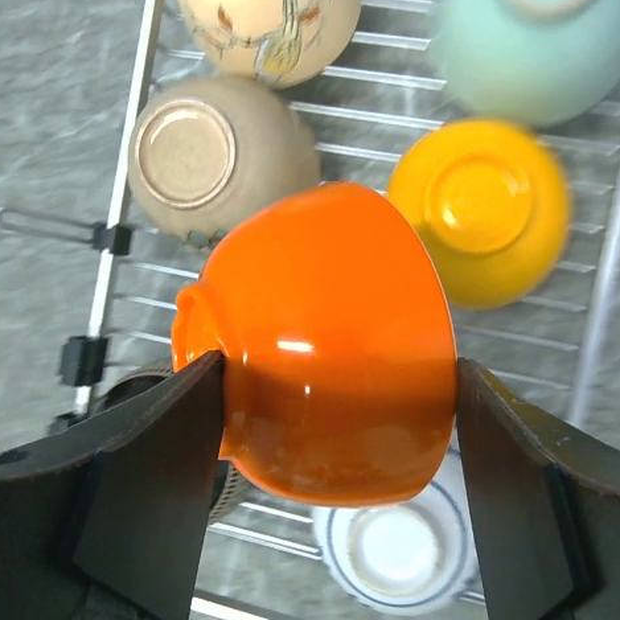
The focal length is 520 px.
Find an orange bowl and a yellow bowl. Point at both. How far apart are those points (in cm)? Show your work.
Orange bowl: pixel (319, 296), depth ≈ 14.1 cm
Yellow bowl: pixel (483, 196), depth ≈ 25.3 cm
Offset in the image plane ≈ 8.7 cm
Depth offset = 25.3 − 14.1 = 11.2 cm
Distance = √(offset in the image plane² + depth offset²) = √(8.7² + 11.2²) = 14.2 cm
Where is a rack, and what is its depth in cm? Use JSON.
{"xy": [540, 343], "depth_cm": 34.9}
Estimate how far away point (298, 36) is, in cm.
29.1
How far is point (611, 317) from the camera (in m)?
0.34
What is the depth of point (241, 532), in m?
0.39
